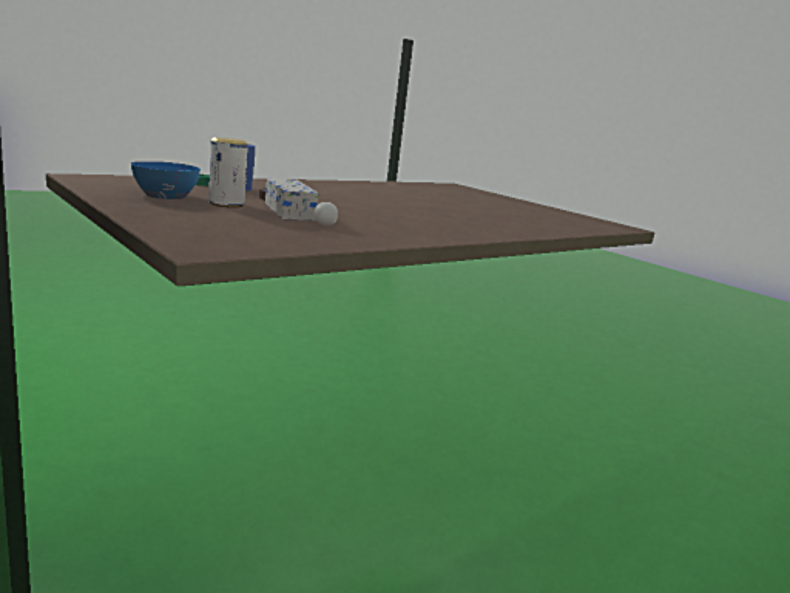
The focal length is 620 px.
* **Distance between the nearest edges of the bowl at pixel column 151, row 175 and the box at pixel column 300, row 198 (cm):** 13 cm
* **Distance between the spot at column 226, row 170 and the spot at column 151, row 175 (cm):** 13 cm
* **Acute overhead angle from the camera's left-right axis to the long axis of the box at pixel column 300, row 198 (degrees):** 67 degrees
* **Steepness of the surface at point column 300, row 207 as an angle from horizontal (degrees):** 90 degrees
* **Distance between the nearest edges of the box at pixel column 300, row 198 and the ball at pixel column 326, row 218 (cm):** 2 cm
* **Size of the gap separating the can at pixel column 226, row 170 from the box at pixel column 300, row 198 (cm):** 5 cm
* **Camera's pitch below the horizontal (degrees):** 17 degrees
